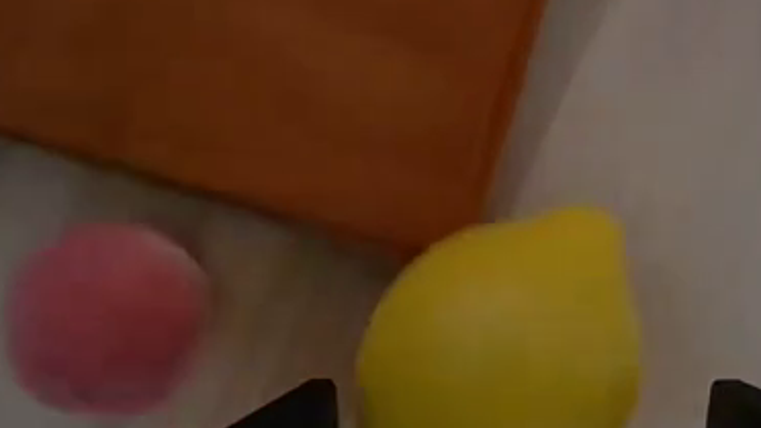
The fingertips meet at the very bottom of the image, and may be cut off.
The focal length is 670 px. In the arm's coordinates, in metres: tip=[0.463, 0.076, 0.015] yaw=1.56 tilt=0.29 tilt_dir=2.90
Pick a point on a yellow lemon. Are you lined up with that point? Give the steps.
Yellow lemon: pixel (500, 373)
Where the gripper would land: (528, 419)
Gap right in the picture ~ -0.007 m
Gap up in the picture ~ 0.012 m
Picture right, in the arm's axes = (cos(yaw), sin(yaw)) = (cos(1.56), sin(1.56)) = (0.011, 1.000)
Picture up, in the arm's axes = (-sin(yaw), cos(yaw)) = (-1.000, 0.011)
Move = gap right * picture right + gap up * picture up = -0.007 * (0.011, 1.000) + 0.012 * (-1.000, 0.011) = (-0.012, -0.007) m
Goal = tip + move = (0.463, 0.076) + (-0.012, -0.007) = (0.451, 0.069) m
Length of the move = sqrt((-0.012)**2 + (-0.007)**2) = 0.014 m
Lined up (within 0.02 m)? 0.014 < 0.02, so yes
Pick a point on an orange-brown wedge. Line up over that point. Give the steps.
Orange-brown wedge: pixel (217, 52)
Where the gripper would land: (528, 419)
Gap right in the picture ~ -0.049 m
Gap up in the picture ~ 0.059 m
Picture right, in the arm's axes = (cos(yaw), sin(yaw)) = (cos(1.56), sin(1.56)) = (0.011, 1.000)
Picture up, in the arm's axes = (-sin(yaw), cos(yaw)) = (-1.000, 0.011)
Move = gap right * picture right + gap up * picture up = -0.049 * (0.011, 1.000) + 0.059 * (-1.000, 0.011) = (-0.060, -0.048) m
Goal = tip + move = (0.463, 0.076) + (-0.060, -0.048) = (0.403, 0.028) m
Length of the move = sqrt((-0.060)**2 + (-0.048)**2) = 0.077 m
Already lined up (within 0.02 m)? 0.077 >= 0.02, so no
